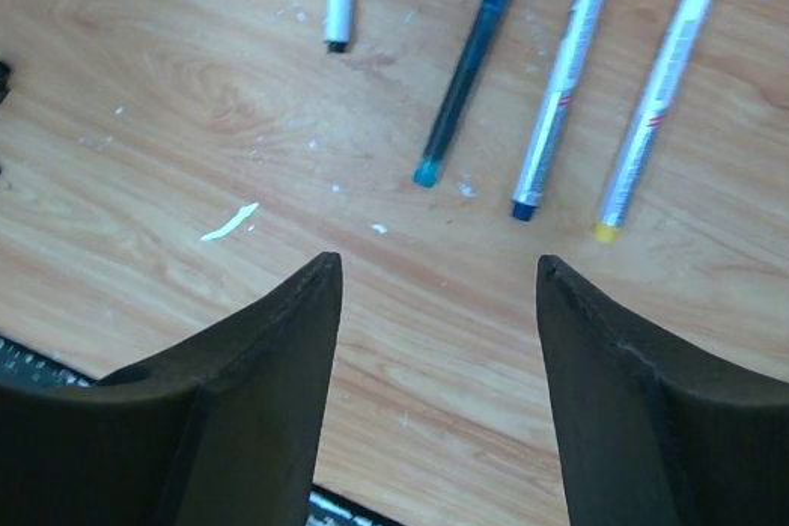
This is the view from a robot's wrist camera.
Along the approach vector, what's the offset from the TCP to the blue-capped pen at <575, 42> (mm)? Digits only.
105
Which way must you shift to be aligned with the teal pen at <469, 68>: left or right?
right
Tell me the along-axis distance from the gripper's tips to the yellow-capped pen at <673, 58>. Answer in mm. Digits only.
97
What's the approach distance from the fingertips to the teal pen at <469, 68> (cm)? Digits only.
10.6
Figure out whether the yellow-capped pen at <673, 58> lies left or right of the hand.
right
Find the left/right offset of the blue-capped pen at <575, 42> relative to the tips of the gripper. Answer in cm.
5.7 right
